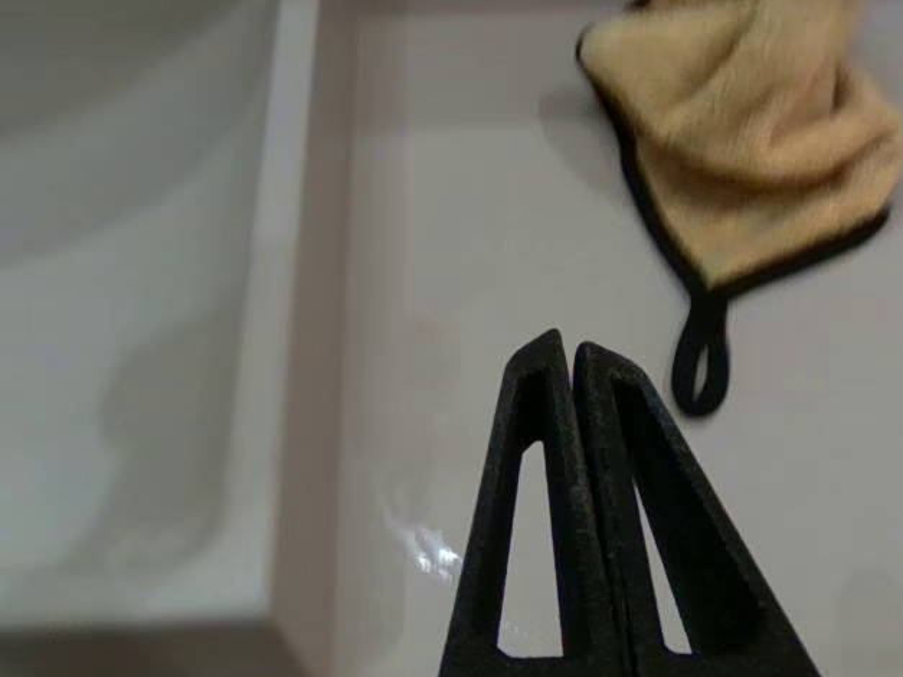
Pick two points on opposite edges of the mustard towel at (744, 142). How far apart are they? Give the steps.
Real span ~ 10.0 cm
Edge pixels: (627, 177), (888, 100)
Apparent span = sqrt((888 - 627)**2 + (177 - 100)**2) = 272 px
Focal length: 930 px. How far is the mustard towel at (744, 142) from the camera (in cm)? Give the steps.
Depth = focal length * real span / apparent span = 930 * 10.0 / 272 = 34.2 cm
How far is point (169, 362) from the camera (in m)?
0.339
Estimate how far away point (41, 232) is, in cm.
39.8
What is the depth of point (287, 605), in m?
0.237
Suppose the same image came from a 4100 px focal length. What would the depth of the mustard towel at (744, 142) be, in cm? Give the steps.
Depth = focal length * real span / apparent span = 4100 * 10.0 / 272 = 150.7 cm
